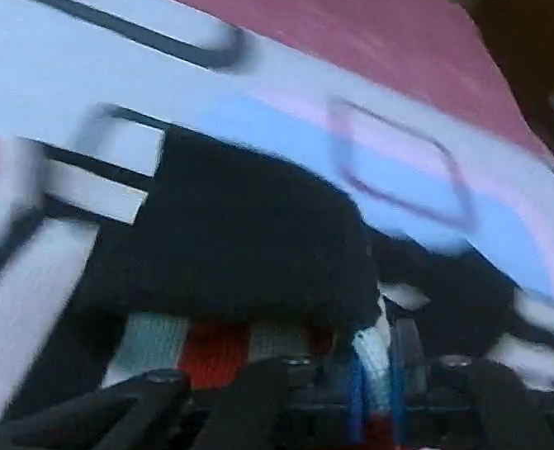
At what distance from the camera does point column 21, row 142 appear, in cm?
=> I'd say 24.7cm.
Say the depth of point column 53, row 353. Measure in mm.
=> That's 183mm.
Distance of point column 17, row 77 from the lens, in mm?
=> I'd estimate 276mm.
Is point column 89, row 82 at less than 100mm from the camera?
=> no
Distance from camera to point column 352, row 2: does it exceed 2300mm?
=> no
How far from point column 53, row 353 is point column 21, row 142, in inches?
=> Approximately 4.1in.
